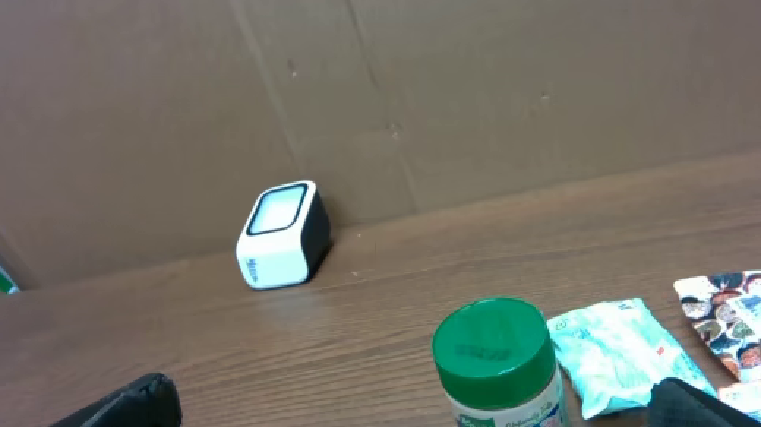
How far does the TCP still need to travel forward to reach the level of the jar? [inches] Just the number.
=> 5.1
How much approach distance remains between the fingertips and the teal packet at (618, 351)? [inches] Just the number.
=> 6.7
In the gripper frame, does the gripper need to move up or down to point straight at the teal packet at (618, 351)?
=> down
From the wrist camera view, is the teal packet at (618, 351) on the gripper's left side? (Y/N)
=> N
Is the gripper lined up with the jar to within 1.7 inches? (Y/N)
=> N
